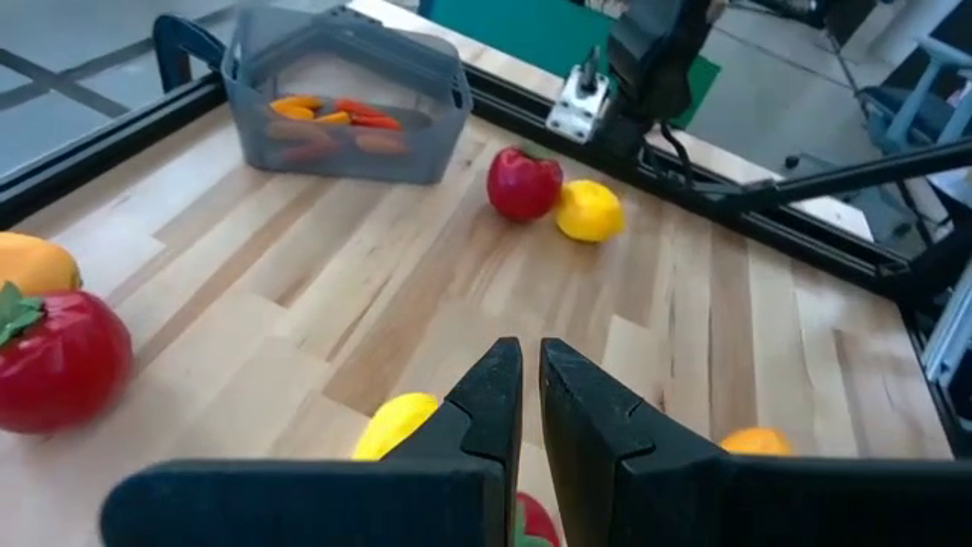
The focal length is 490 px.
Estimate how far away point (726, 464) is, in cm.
3.7
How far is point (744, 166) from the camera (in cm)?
65.3
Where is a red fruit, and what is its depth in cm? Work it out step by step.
Pixel: (524, 177)
Edge pixels: (488, 173), (556, 198)
Apparent size = sqrt((556 - 488)^2 + (198 - 173)^2) = 72 px
Actual size: about 6.5 cm
Distance from the camera = focal length * actual size / apparent size = 490 * 6.5 / 72 = 44.2 cm
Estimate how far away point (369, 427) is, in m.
0.264
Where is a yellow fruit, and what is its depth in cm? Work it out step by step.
Pixel: (588, 207)
Edge pixels: (556, 211), (621, 211)
Apparent size = 621 - 556 = 65 px
Actual size: about 5.9 cm
Distance from the camera = focal length * actual size / apparent size = 490 * 5.9 / 65 = 44.5 cm
